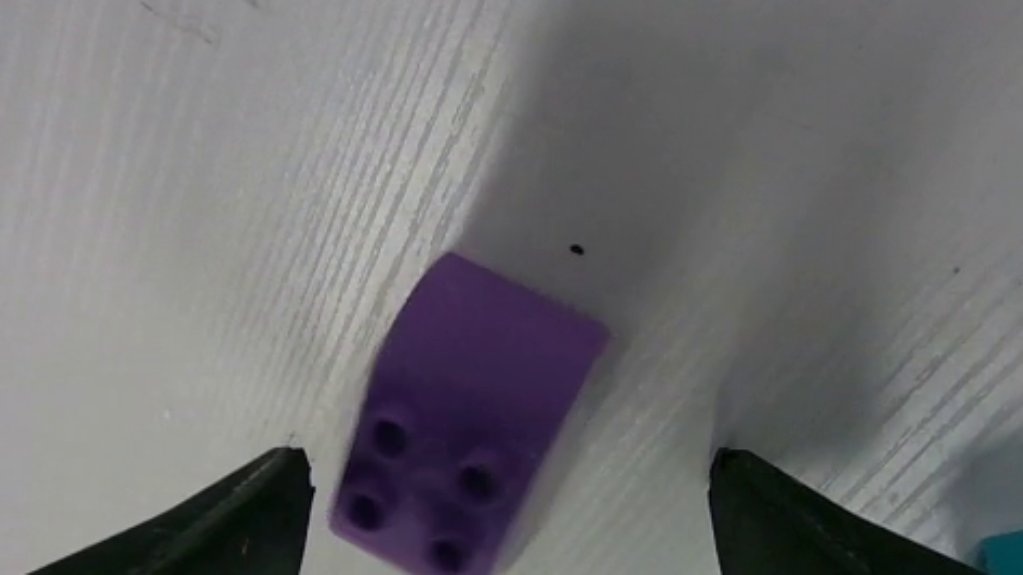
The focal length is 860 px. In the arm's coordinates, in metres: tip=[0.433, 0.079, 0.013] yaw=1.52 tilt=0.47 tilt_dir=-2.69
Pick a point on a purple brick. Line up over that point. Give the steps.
Purple brick: pixel (483, 364)
Going straight down, the gripper lands at: (507, 470)
Gap right in the picture ~ -0.002 m
Gap up in the picture ~ 0.023 m
Picture right, in the arm's axes = (cos(yaw), sin(yaw)) = (cos(1.52), sin(1.52)) = (0.051, 0.999)
Picture up, in the arm's axes = (-sin(yaw), cos(yaw)) = (-0.999, 0.051)
Move = gap right * picture right + gap up * picture up = -0.002 * (0.051, 0.999) + 0.023 * (-0.999, 0.051) = (-0.023, -0.001) m
Goal = tip + move = (0.433, 0.079) + (-0.023, -0.001) = (0.410, 0.078) m
Length of the move = sqrt((-0.023)**2 + (-0.001)**2) = 0.023 m
Already lined up (within 0.02 m)? 0.023 >= 0.02, so no
